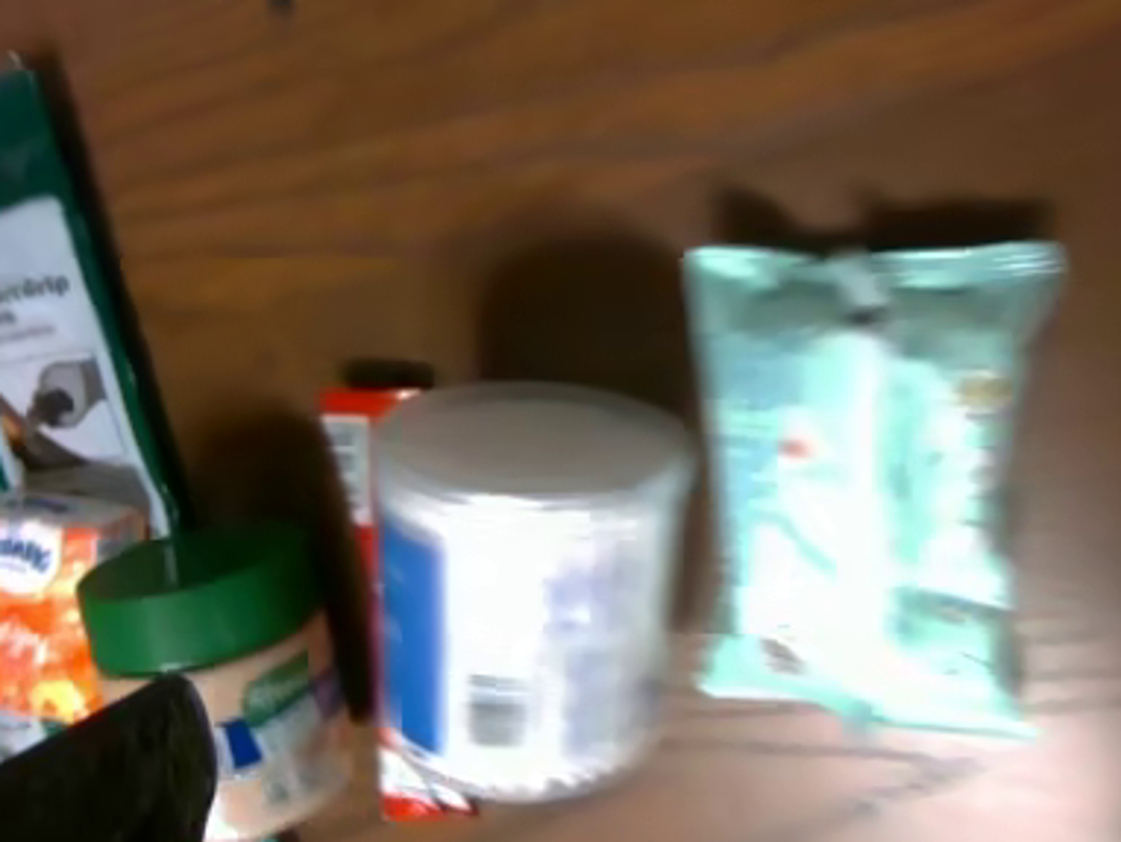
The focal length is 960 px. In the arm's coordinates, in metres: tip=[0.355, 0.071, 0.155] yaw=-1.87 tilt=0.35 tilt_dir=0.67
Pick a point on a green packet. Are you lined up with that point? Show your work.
Green packet: at (864, 347)
Going straight down, the gripper lands at: (847, 423)
Error right in the picture ≈ 0.003 m
Error up in the picture ≈ 0.019 m
Picture right, in the arm's axes = (cos(yaw), sin(yaw)) = (cos(-1.87), sin(-1.87)) = (-0.295, -0.956)
Picture up, in the arm's axes = (-sin(yaw), cos(yaw)) = (0.956, -0.295)
Move = error right * picture right + error up * picture up = 0.003 * (-0.295, -0.956) + 0.019 * (0.956, -0.295) = (0.017, -0.008) m
New position = tip + move = (0.355, 0.071) + (0.017, -0.008) = (0.372, 0.063) m
Length of the move = sqrt(0.017^2 + (-0.008)^2) = 0.019 m
Lined up (within 0.02 m)? 0.019 < 0.02, so yes
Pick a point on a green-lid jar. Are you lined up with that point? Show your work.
Green-lid jar: at (198, 602)
Going straight down, the gripper lands at: (847, 423)
Error right in the picture ≈ -0.173 m
Error up in the picture ≈ -0.060 m
Picture right, in the arm's axes = (cos(yaw), sin(yaw)) = (cos(-1.87), sin(-1.87)) = (-0.295, -0.956)
Picture up, in the arm's axes = (-sin(yaw), cos(yaw)) = (0.956, -0.295)
Move = error right * picture right + error up * picture up = -0.173 * (-0.295, -0.956) + (-0.060) * (0.956, -0.295) = (-0.006, 0.183) m
New position = tip + move = (0.355, 0.071) + (-0.006, 0.183) = (0.349, 0.254) m
Length of the move = sqrt((-0.006)^2 + 0.183^2) = 0.183 m
Lined up (within 0.02 m)? 0.183 >= 0.02, so no
